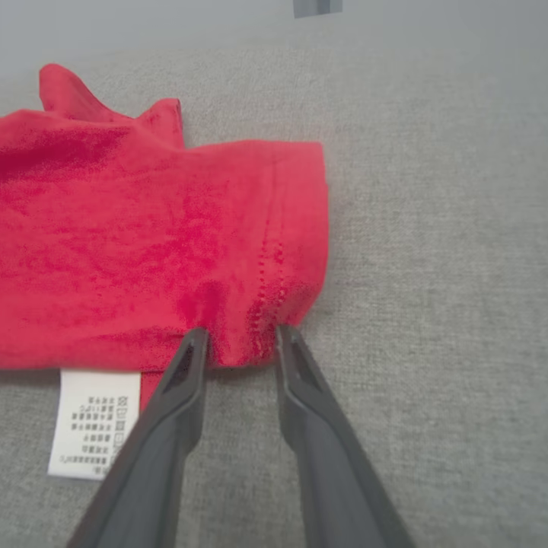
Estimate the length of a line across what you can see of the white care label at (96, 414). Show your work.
Real size ≈ 2.8 cm
Edges: (88, 479), (102, 372)
Apparent size = √((102 − 88)² + (479 − 372)²) = 108 px
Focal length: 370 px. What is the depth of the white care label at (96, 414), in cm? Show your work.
Depth = focal length × real size ÷ apparent size = 370 × 2.8 ÷ 108 = 9.6 cm
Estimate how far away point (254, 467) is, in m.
0.09
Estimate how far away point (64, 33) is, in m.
0.63
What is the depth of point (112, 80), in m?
0.26
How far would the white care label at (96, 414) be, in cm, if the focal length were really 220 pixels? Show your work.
Depth = focal length × real size ÷ apparent size = 220 × 2.8 ÷ 108 = 5.7 cm
